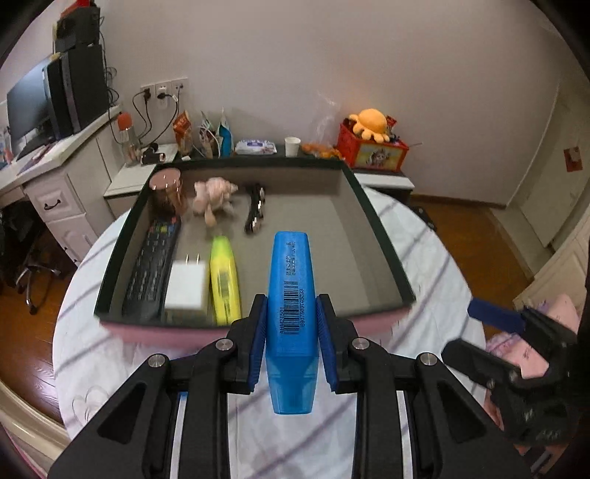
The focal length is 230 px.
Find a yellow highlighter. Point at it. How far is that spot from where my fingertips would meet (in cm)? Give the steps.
Where the fingertips would meet: at (289, 301), depth ≈ 13.1 cm
Yellow highlighter: at (223, 276), depth ≈ 21.4 cm
Ahead = object depth − fingertip depth = 21.4 − 13.1 = 8.3 cm
Right of the fingertips ≈ -6.4 cm
Down from the fingertips ≈ -0.1 cm
Distance = √(ahead² + right² + down²) = √(8.3² + (-6.4)² + (-0.1)²) = 10.5 cm
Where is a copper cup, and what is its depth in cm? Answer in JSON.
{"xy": [166, 188], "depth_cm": 24.7}
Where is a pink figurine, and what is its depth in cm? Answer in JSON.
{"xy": [214, 193], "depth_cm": 23.9}
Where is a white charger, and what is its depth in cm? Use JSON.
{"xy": [186, 286], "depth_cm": 19.5}
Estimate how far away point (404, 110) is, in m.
1.019
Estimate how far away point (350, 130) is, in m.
0.983
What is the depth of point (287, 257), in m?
0.130
